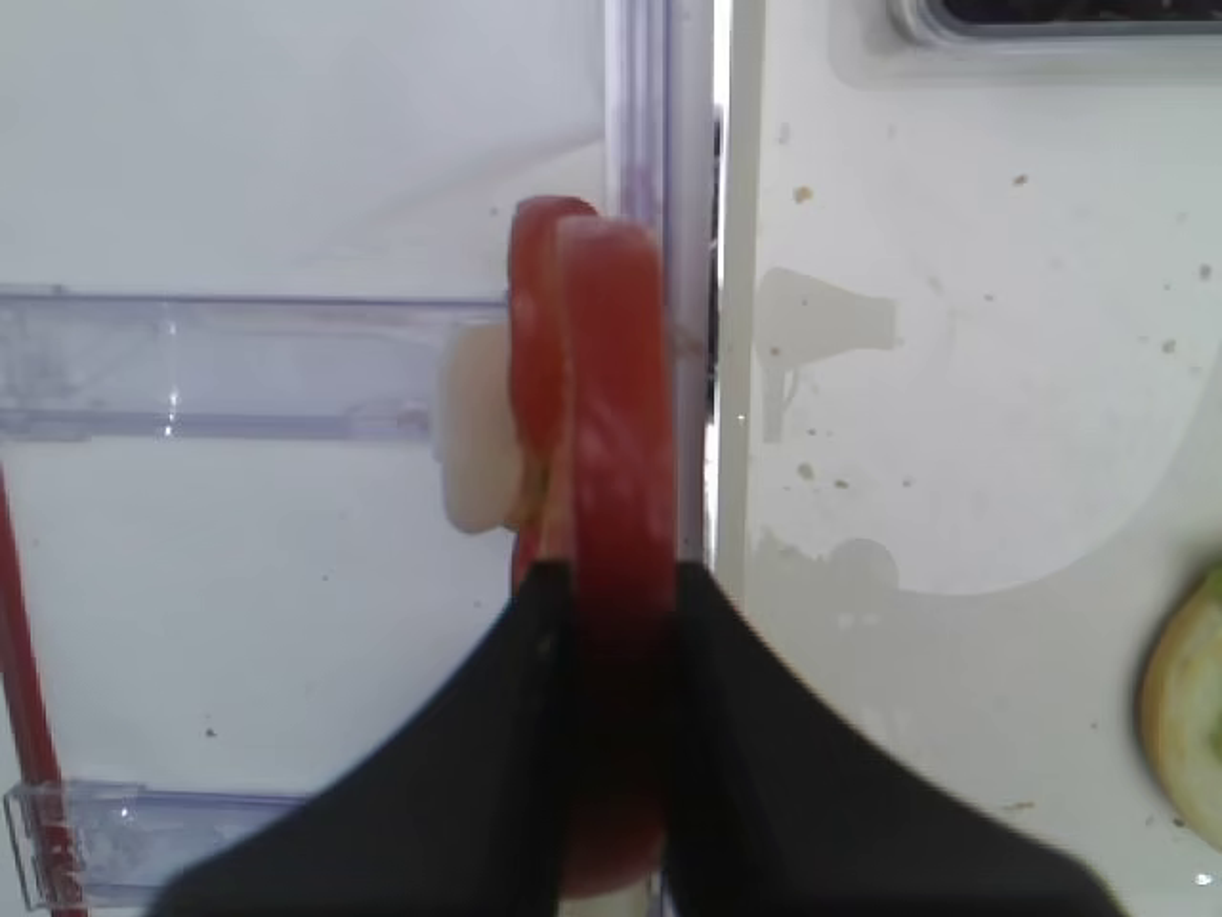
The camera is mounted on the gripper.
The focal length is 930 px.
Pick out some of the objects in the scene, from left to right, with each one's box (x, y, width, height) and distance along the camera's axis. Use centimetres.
clear plastic container: [0, 0, 712, 907]; 21.8 cm
red stick: [0, 472, 88, 445]; 26.2 cm
white tray: [718, 0, 504, 917]; 20.8 cm
clear plastic container: [831, 0, 391, 84]; 19.3 cm

